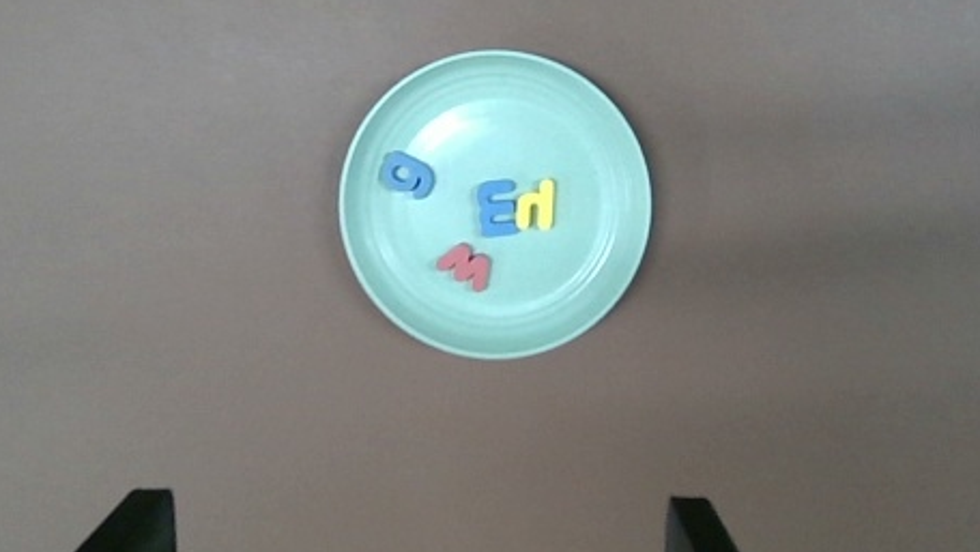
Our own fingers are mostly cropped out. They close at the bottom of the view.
> Work out how the tool tip must move in its own frame to touch the green plate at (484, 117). I need it in millimetres. No need to be exact. Say it as you would aloud.
sixteen millimetres to the right; ninety-eight millimetres up; three hundred ninety-one millimetres forward
